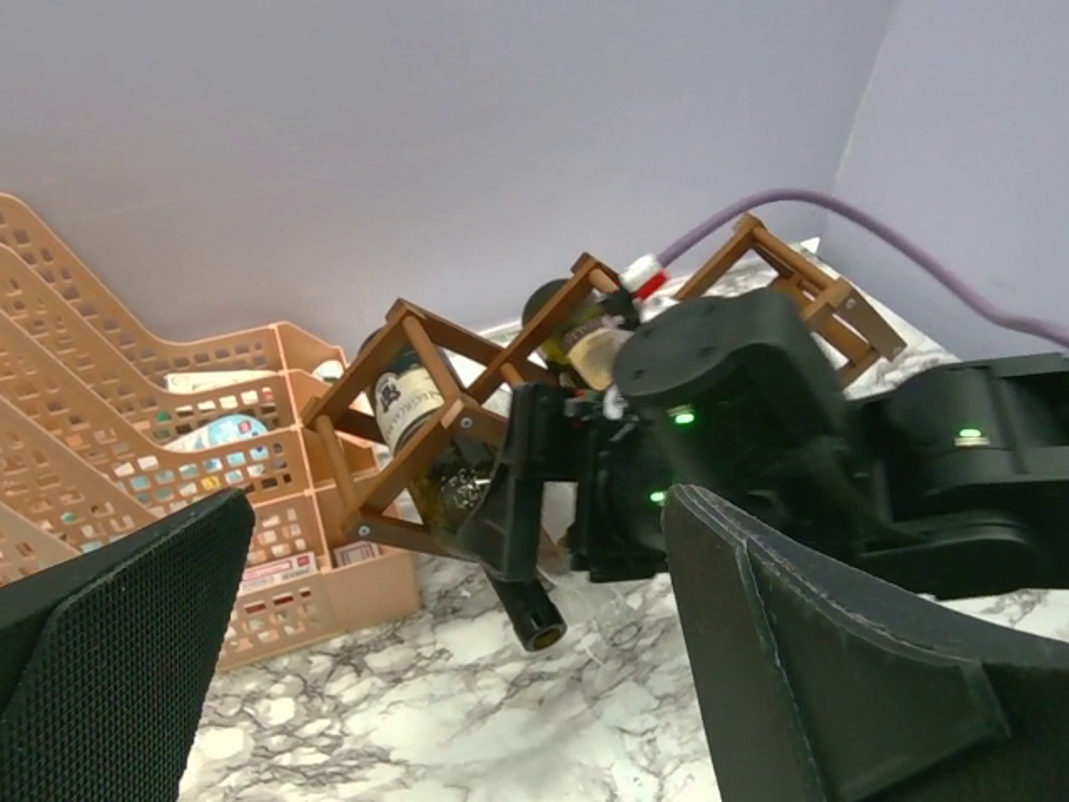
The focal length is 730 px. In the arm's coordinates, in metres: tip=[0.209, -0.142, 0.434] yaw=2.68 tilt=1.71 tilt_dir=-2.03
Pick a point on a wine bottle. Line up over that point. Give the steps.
Wine bottle: pixel (580, 346)
Going straight down, the gripper lands: below the picture
Gap right in the picture ~ 0.078 m
Gap up in the picture ~ 0.366 m
Picture right, in the arm's axes = (cos(yaw), sin(yaw)) = (cos(2.68), sin(2.68)) = (-0.895, 0.445)
Picture up, in the arm's axes = (-sin(yaw), cos(yaw)) = (-0.445, -0.895)
Move = gap right * picture right + gap up * picture up = 0.078 * (-0.895, 0.445) + 0.366 * (-0.445, -0.895) = (-0.233, -0.293) m
New position = tip + move = (0.209, -0.142) + (-0.233, -0.293) = (-0.024, -0.435) m
Distance to move = sqrt((-0.233)**2 + (-0.293)**2) = 0.374 m
Already lined up (within 0.02 m)? 0.374 >= 0.02, so no
